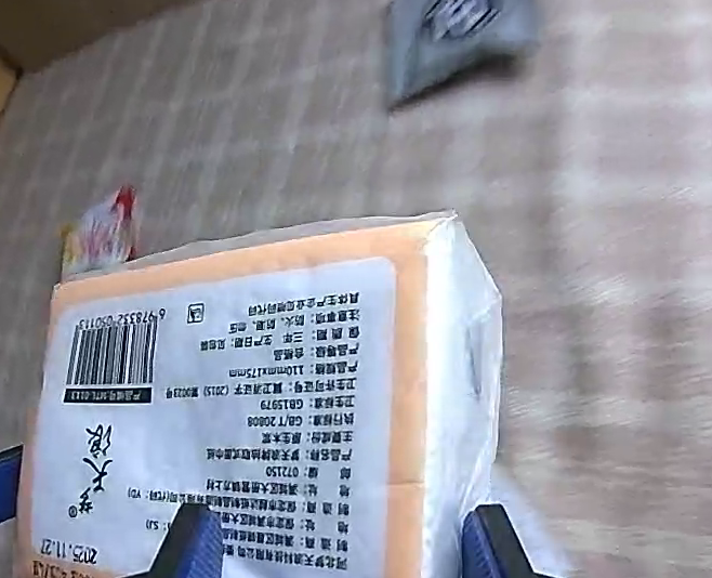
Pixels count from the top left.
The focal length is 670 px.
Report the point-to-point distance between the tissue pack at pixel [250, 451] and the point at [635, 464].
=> roughly 0.131 meters
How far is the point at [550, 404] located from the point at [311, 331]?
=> roughly 0.121 meters
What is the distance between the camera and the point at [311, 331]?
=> roughly 0.121 meters
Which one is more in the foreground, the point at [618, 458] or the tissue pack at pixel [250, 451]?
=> the tissue pack at pixel [250, 451]
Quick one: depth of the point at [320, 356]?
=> roughly 0.118 meters
